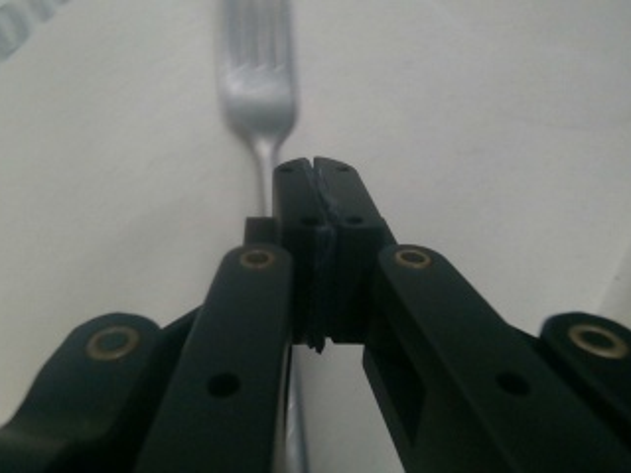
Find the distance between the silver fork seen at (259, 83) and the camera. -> about 5.2 in
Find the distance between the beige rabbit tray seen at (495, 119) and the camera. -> about 6.1 in
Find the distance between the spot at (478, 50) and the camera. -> about 6.1 in
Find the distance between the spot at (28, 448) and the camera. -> about 1.6 in
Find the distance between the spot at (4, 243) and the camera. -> about 4.3 in
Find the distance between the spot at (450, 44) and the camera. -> about 6.0 in
